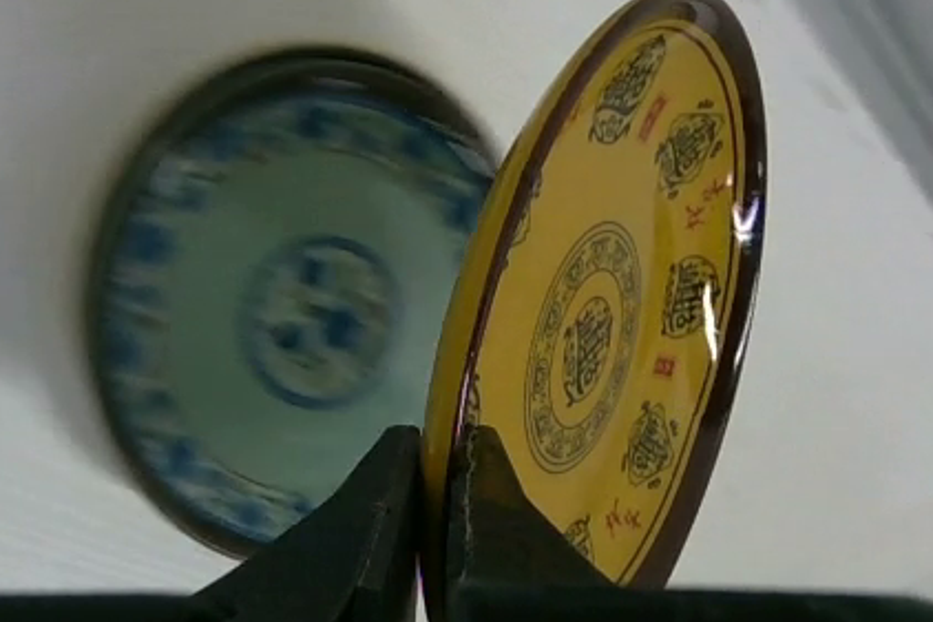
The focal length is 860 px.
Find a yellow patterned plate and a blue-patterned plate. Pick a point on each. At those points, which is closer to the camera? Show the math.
Yellow patterned plate: pixel (595, 333), depth ≈ 19.9 cm
Blue-patterned plate: pixel (290, 222), depth ≈ 24.7 cm
Comparison: 19.9 < 24.7
Closer: yellow patterned plate
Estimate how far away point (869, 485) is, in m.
0.500
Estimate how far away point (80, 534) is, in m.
0.243
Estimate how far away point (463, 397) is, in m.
0.120
